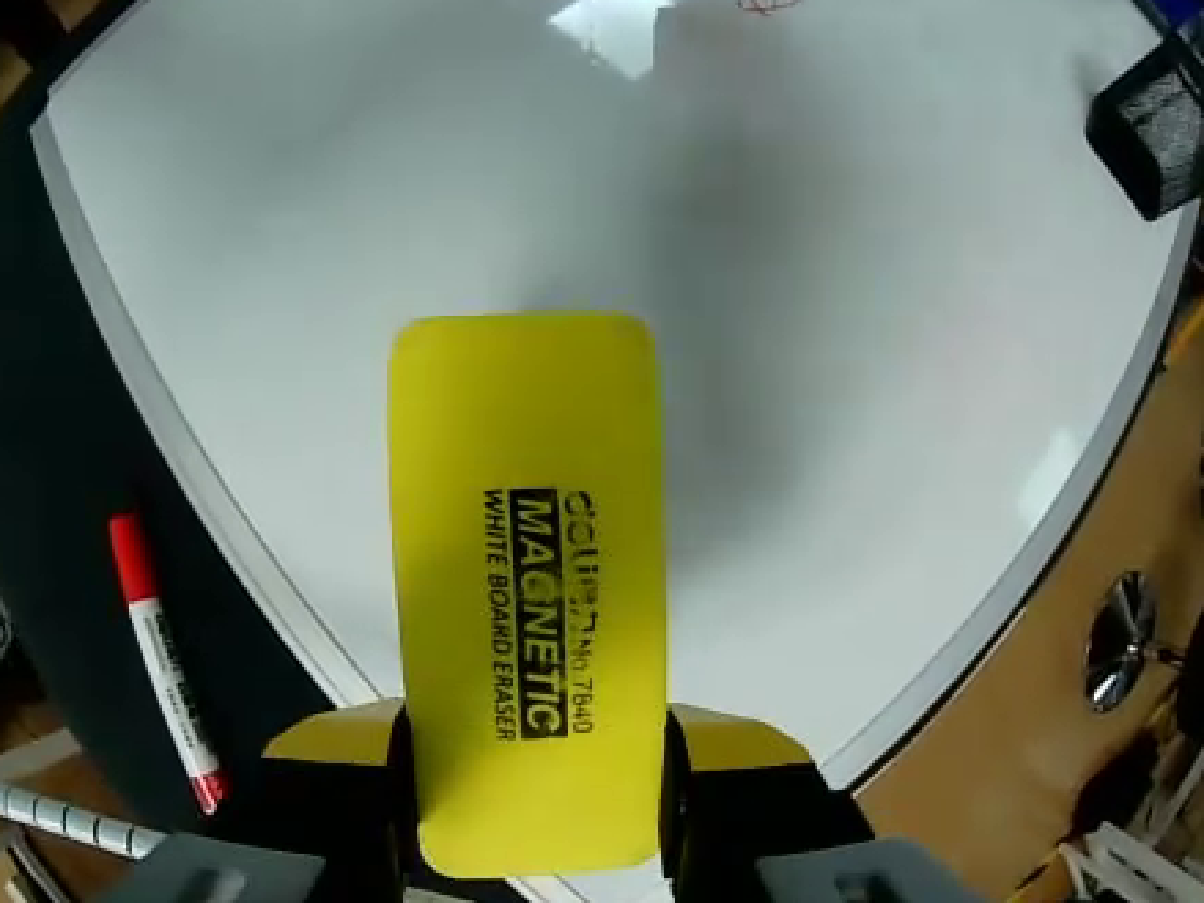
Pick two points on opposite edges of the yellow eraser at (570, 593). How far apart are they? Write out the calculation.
True size ≈ 4.4 cm
Edge pixels: (400, 600), (665, 590)
Apparent size = √((665 - 400)² + (600 - 590)²) = 265 px
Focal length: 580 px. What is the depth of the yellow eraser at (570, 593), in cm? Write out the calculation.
Depth = focal length × true size / apparent size = 580 × 4.4 / 265 = 9.6 cm
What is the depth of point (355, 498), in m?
0.197
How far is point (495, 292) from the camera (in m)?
0.198
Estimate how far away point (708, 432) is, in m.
0.191
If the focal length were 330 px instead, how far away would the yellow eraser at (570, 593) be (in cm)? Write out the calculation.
Depth = focal length × true size / apparent size = 330 × 4.4 / 265 = 5.5 cm
